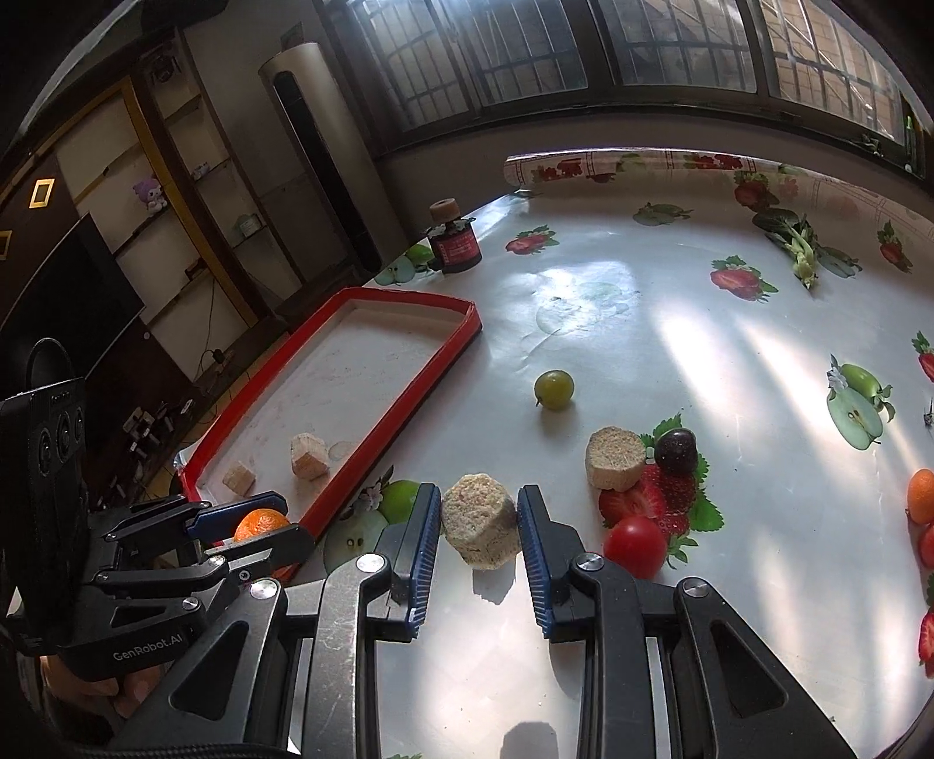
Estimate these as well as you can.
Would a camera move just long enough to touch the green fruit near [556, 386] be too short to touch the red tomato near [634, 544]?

no

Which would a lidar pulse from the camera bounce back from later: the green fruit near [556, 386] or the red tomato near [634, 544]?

the green fruit

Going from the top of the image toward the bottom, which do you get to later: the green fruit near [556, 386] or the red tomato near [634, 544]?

the red tomato

